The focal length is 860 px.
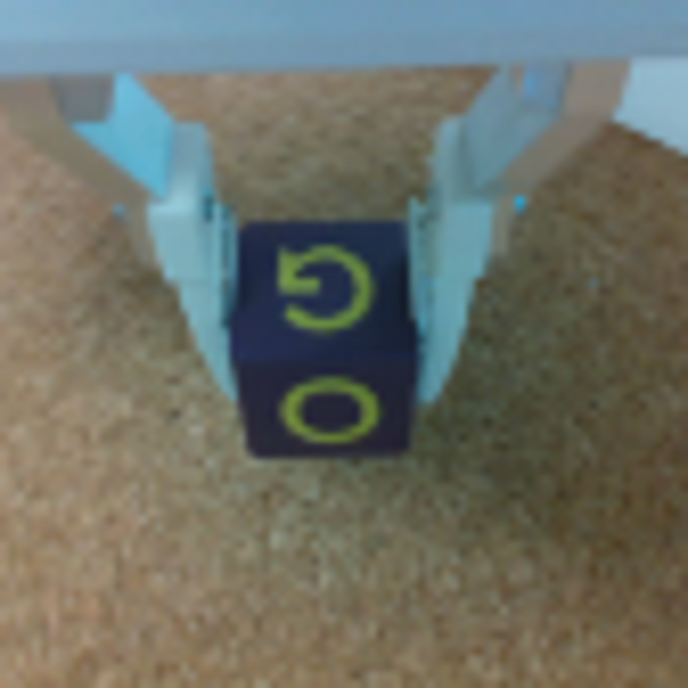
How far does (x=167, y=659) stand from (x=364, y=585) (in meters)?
0.05

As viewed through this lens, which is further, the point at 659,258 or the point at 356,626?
the point at 659,258

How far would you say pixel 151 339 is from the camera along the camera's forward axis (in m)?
0.26

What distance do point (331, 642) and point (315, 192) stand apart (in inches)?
5.80

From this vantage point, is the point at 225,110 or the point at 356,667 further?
the point at 225,110

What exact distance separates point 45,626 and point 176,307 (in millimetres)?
98

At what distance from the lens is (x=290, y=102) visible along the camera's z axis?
31.3cm

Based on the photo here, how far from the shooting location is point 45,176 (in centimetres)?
29.4

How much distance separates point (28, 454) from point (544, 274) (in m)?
0.16

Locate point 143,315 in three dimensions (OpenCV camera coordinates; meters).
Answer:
(-0.064, -0.009, 0.265)

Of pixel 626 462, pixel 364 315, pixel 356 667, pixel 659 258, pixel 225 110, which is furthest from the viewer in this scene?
pixel 225 110

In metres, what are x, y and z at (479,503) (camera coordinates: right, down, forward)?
(0.034, 0.043, 0.232)

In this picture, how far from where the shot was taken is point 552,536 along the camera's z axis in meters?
0.23

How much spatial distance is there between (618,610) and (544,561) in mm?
21

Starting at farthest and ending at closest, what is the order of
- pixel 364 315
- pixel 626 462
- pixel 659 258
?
pixel 659 258, pixel 626 462, pixel 364 315

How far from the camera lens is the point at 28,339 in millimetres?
260

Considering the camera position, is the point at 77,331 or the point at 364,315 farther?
the point at 77,331

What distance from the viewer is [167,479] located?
0.24 metres

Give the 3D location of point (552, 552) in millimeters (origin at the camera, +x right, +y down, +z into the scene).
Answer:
(52, 54, 225)

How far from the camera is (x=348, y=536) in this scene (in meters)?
0.23

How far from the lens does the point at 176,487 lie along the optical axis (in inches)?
9.24

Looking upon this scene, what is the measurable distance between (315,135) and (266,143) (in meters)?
0.02

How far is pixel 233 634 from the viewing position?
0.21 meters
